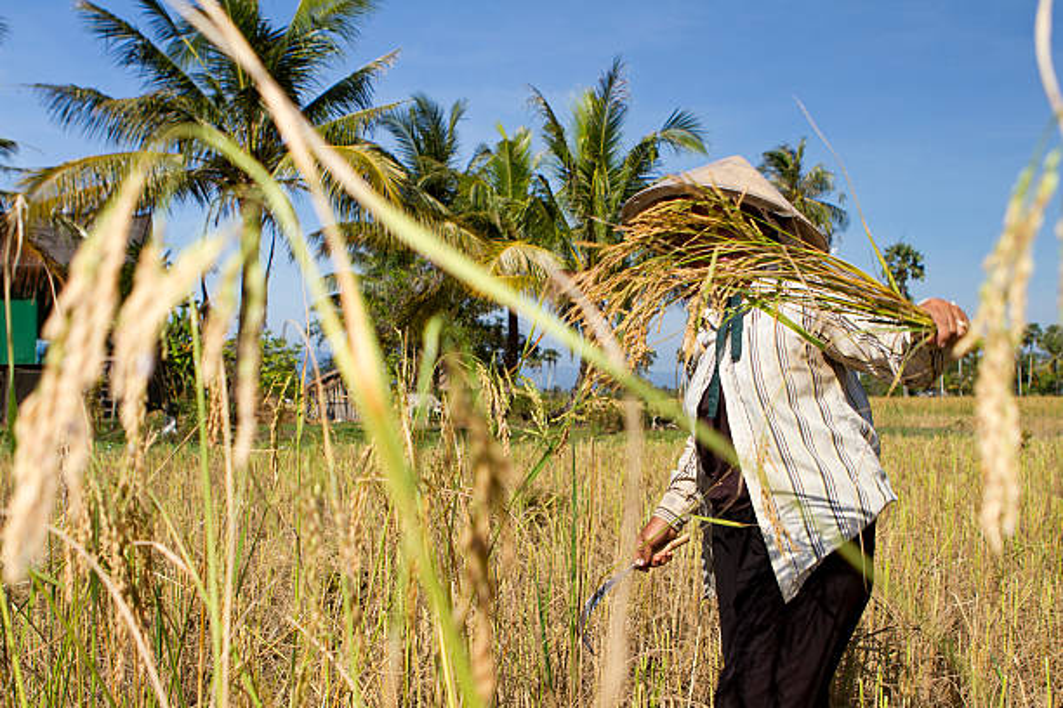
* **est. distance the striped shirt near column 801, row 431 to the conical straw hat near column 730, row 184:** 0.6 meters.
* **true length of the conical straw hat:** 0.5 meters.
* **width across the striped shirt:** 0.5 meters.
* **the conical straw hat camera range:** 2.0 meters.
